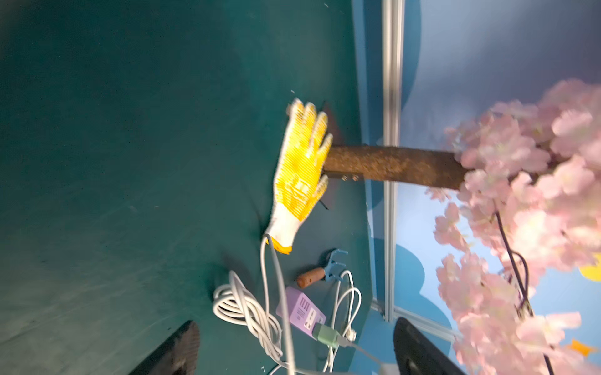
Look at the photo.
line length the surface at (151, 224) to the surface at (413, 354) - 19.9cm
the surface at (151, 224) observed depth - 18.0cm
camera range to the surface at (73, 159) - 13.7cm
